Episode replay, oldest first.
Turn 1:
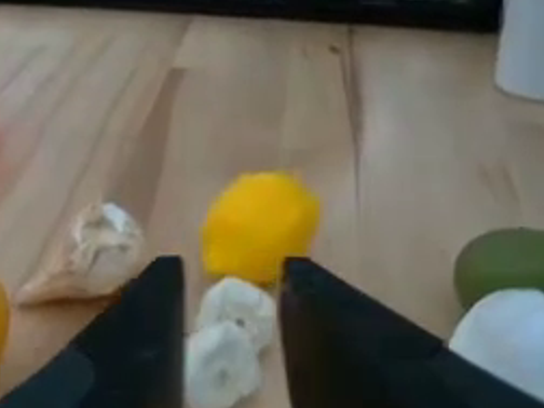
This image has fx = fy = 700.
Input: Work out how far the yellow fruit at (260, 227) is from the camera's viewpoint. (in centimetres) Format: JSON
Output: {"result_cm": 32.6}
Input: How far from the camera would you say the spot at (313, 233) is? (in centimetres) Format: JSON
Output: {"result_cm": 35.5}
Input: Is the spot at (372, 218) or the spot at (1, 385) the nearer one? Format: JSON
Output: {"result": "spot at (1, 385)"}
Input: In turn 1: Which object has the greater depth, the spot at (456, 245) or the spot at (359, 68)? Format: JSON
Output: {"result": "spot at (359, 68)"}
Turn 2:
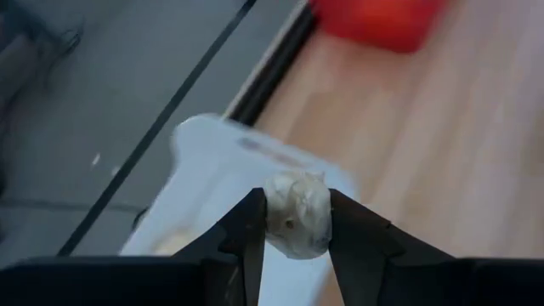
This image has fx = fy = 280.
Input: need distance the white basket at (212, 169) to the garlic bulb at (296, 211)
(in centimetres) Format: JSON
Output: {"result_cm": 16.7}
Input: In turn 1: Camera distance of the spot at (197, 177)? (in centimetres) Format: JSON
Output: {"result_cm": 42.0}
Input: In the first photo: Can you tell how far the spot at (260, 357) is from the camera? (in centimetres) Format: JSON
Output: {"result_cm": 31.1}
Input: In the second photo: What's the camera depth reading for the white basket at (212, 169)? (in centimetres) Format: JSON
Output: {"result_cm": 24.8}
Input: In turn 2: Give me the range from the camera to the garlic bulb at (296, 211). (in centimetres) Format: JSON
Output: {"result_cm": 9.3}
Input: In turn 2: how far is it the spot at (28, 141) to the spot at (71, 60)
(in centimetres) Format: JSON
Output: {"result_cm": 71.0}
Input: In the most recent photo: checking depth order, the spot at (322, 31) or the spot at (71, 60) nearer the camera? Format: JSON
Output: {"result": "spot at (322, 31)"}
